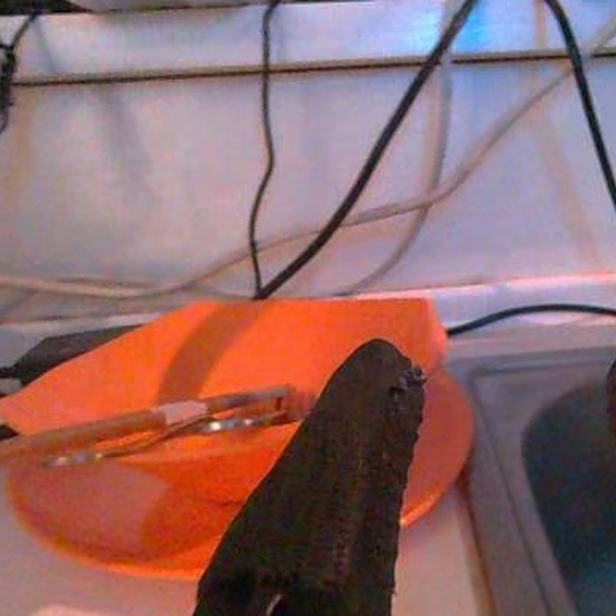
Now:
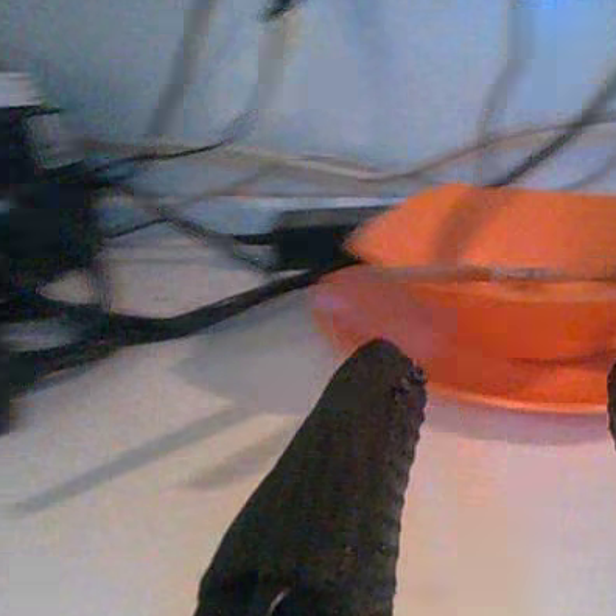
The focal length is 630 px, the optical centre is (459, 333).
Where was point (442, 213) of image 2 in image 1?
[183, 336]
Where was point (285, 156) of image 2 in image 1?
[46, 280]
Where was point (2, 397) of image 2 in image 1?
out of view
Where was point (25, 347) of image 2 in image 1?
out of view
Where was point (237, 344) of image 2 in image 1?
out of view
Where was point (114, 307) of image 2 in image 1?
out of view
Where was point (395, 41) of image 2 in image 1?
[147, 157]
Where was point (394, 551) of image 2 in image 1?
on the gripper
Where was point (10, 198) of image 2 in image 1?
out of view
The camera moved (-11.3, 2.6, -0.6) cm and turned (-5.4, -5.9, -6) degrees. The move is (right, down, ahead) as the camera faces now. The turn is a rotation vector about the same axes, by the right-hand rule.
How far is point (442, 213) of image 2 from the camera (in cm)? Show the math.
In image 1: (183, 336)
Lens distortion: small
Without the rotation = (183, 336) rotated by (5.4, 5.9, 6) degrees = (260, 253)
Parallax in x = 260 - 442 = -182 px
Pixels from centre = 260 - 459 = -199 px
Depth = (focal length * move right - pixels from centre * move ahead) / parallax = (630 * (-11.3) - (-199) * (-0.6)) / (-182) = (-7119 - 119.4) / (-182) = -7238.4 / (-182) = 39.8 cm
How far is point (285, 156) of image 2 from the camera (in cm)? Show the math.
In image 1: (46, 280)
Lens distortion: small
Without the rotation = (46, 280) rotated by (5.4, 5.9, 6) degrees = (138, 187)
Parallax in x = 138 - 285 = -147 px
Pixels from centre = 138 - 459 = -321 px
Depth = (focal length * move right - pixels from centre * move ahead) / parallax = (630 * (-11.3) - (-321) * (-0.6)) / (-147) = (-7119 - 192.6) / (-147) = -7311.6 / (-147) = 49.7 cm
